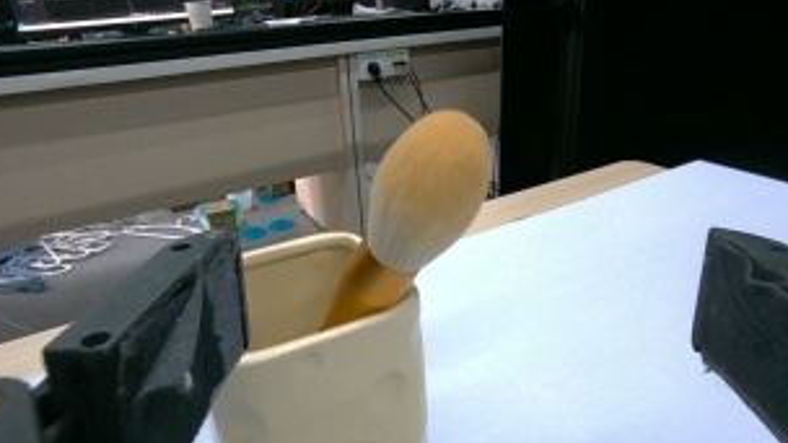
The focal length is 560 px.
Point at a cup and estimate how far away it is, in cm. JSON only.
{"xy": [320, 415], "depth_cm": 19.5}
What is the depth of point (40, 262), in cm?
192.6
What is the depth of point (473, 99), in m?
1.935
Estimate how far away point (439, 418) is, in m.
0.303
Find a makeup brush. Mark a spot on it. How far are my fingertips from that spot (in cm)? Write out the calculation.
Where the fingertips would meet: at (476, 255), depth ~ 11.4 cm
Makeup brush: at (428, 190), depth ~ 17.5 cm
Ahead = object depth - fingertip depth = 17.5 - 11.4 = 6.1 cm
Right of the fingertips ~ -1.0 cm
Down from the fingertips ~ -1.6 cm
Total distance = sqrt(ahead**2 + right**2 + down**2) = sqrt(6.1**2 + (-1.0)**2 + (-1.6)**2) = 6.4 cm
